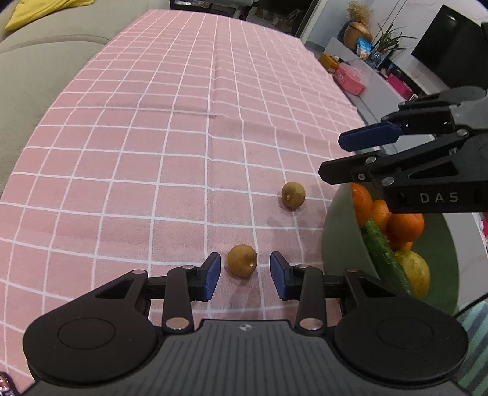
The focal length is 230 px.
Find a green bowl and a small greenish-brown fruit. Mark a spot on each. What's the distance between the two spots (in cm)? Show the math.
Green bowl: at (344, 249), depth: about 15.3 cm
Small greenish-brown fruit: at (241, 257), depth: about 17.2 cm
Difference in the image plane: about 7.6 cm
Depth difference = 17.2 - 15.3 = 1.9 cm
Total distance = sqrt(difference in the image plane^2 + depth difference^2) = sqrt(7.6^2 + 1.9^2) = 7.8 cm
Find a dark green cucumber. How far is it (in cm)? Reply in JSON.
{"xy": [390, 271], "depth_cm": 15.9}
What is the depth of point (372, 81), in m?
1.541
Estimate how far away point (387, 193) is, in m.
0.099
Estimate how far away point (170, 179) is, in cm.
21.0
